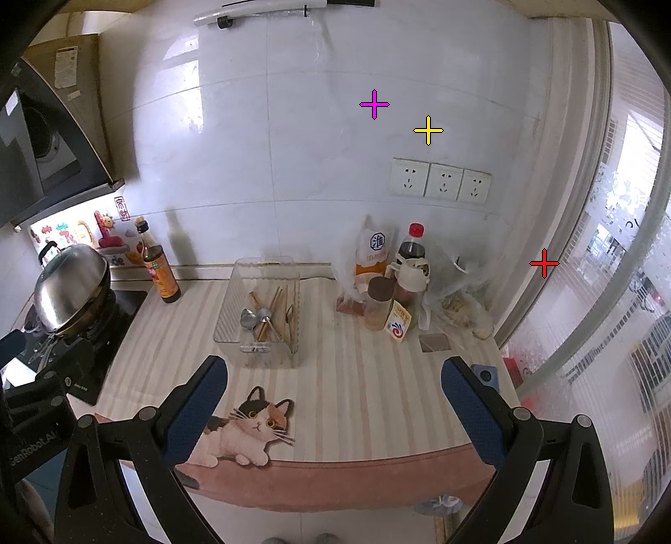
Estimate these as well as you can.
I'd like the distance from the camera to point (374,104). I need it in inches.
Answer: 16.7 inches
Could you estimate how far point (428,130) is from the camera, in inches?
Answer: 18.0 inches
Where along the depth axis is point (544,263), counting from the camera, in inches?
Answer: 18.4 inches
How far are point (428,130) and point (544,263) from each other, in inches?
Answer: 16.3 inches
